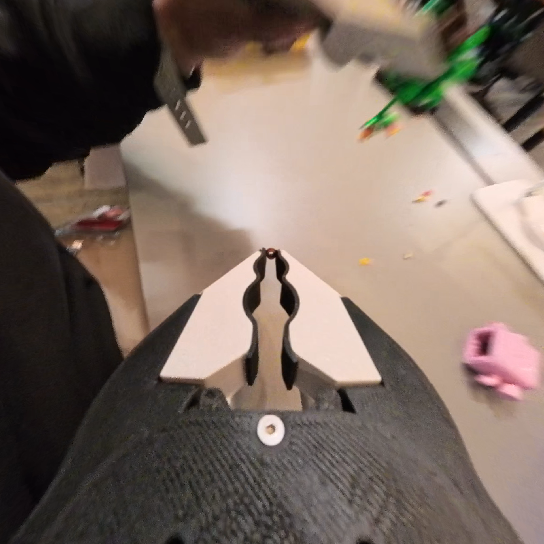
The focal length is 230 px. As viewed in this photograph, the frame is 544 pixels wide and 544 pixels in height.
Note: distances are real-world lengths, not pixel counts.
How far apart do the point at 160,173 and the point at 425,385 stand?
327 millimetres

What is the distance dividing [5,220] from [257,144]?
29.4 centimetres

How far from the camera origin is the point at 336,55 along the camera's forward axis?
0.13 metres

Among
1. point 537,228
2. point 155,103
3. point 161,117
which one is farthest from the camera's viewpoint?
point 537,228

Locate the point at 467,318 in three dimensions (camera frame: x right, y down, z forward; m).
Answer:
(0.245, 0.058, 0.285)

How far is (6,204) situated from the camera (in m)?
0.16

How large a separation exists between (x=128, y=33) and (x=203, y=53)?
50 mm

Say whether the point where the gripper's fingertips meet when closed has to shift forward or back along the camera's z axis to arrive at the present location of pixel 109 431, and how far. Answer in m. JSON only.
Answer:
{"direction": "back", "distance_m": 0.100}

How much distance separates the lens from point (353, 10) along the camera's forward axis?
0.350ft

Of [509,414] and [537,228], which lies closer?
[509,414]

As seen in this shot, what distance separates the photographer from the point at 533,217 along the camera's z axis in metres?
0.39

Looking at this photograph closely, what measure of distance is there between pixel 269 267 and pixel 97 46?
0.726ft

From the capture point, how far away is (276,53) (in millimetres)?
467

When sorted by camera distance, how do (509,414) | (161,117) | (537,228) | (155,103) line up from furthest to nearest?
(537,228), (161,117), (509,414), (155,103)

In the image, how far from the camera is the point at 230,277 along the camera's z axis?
0.11 meters

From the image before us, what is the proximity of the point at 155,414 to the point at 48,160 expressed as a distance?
30.8 centimetres

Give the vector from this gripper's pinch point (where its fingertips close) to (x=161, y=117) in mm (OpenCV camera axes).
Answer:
(-158, -208, 175)

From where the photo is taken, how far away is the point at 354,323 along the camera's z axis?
0.08m

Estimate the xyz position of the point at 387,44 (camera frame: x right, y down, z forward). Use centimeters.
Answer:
(5.8, -11.5, 11.5)

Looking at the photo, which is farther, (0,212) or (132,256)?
(132,256)

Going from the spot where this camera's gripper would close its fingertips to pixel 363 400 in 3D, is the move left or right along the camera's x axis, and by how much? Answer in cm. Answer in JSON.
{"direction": "right", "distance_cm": 2.4}

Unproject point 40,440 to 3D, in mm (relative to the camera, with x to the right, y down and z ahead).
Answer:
(-140, 102, 138)

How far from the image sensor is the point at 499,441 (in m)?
0.23

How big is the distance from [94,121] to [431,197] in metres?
0.45

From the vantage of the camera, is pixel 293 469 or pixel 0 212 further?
pixel 0 212

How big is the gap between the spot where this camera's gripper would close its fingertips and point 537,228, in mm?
485

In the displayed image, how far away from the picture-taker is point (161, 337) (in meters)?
0.08
